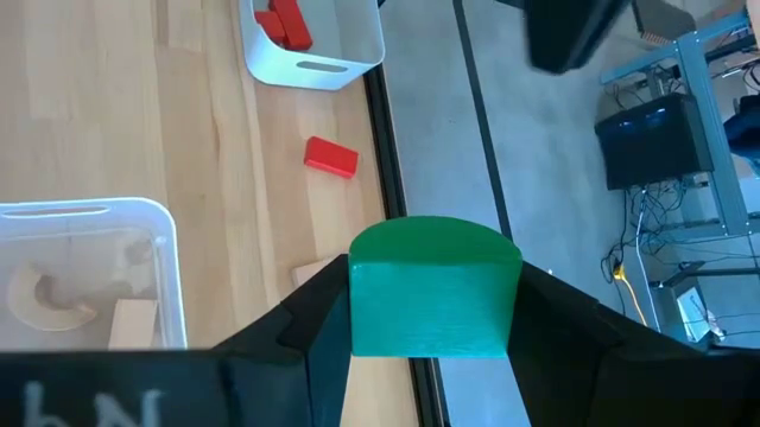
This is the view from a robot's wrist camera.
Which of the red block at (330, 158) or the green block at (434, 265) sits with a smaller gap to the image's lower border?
the green block

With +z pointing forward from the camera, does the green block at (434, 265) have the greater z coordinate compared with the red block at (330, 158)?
no

